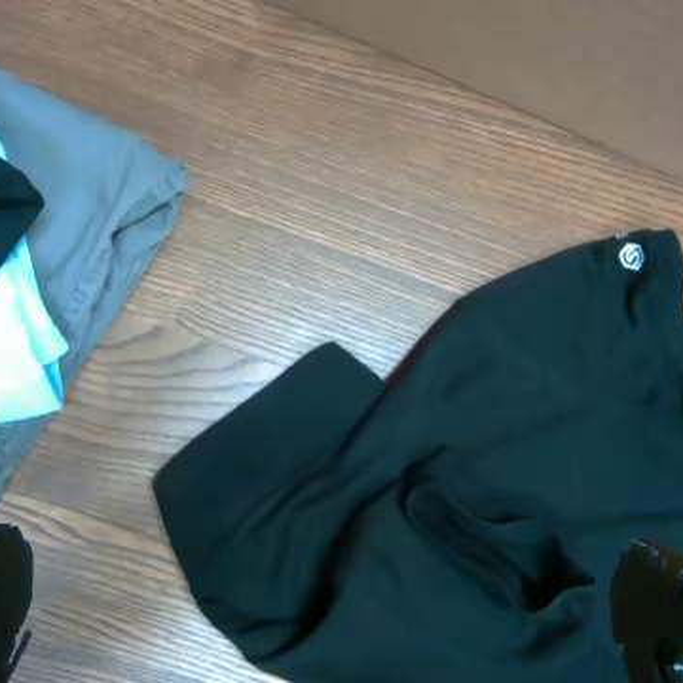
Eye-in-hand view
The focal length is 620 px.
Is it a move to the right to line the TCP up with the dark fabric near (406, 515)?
yes
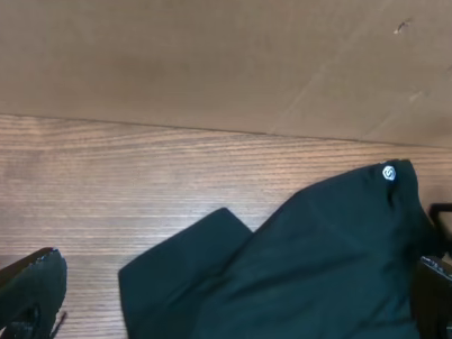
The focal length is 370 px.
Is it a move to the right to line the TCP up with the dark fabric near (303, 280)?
yes
